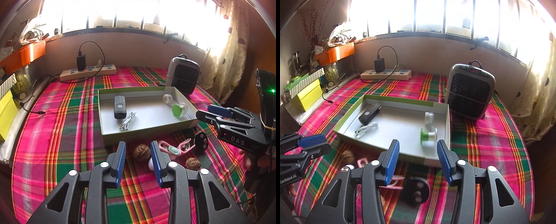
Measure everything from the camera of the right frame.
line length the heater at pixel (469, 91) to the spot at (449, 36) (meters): 0.34
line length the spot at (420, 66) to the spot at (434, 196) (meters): 0.53
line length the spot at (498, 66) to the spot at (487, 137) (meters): 0.42
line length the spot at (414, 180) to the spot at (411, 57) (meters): 0.52
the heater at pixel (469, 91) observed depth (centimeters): 22
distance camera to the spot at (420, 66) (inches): 20
